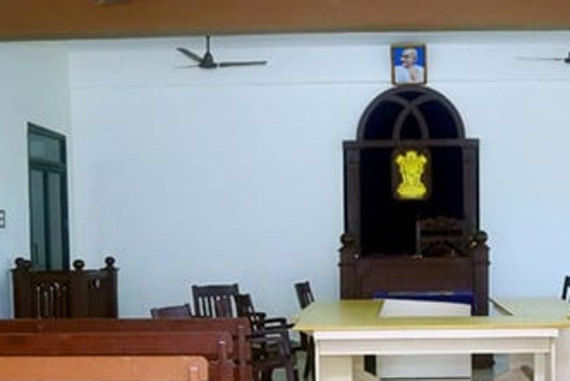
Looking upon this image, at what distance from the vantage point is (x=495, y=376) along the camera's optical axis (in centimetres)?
630

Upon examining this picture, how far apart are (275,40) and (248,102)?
0.84 m

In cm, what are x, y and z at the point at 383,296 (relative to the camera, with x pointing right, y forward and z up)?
(86, 711, -93)

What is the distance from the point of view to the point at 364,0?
20.7 ft

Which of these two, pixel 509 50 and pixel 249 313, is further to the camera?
pixel 509 50

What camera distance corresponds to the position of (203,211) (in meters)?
8.96

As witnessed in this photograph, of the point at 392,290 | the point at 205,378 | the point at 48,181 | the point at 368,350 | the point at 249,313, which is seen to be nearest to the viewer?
the point at 205,378

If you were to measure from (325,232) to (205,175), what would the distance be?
1.40 metres

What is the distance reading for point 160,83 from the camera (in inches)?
355

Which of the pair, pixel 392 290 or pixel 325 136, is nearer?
pixel 392 290

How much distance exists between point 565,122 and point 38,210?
17.4ft

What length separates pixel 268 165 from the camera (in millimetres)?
8822

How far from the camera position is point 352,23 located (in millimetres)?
6338

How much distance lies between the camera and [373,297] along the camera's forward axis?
719 centimetres

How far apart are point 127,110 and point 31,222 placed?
1692mm

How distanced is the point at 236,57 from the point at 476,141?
2.63 metres

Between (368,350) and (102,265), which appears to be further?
(102,265)

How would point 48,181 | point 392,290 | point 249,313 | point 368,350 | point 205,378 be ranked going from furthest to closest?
1. point 48,181
2. point 392,290
3. point 249,313
4. point 368,350
5. point 205,378

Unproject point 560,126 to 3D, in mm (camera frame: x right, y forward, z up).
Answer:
(2883, 8342, 694)

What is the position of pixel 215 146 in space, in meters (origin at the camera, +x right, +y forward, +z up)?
(-0.70, 8.92, 0.44)

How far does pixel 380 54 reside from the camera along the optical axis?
8.60 metres

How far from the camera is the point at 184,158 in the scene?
900 centimetres

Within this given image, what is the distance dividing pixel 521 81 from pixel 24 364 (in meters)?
6.66
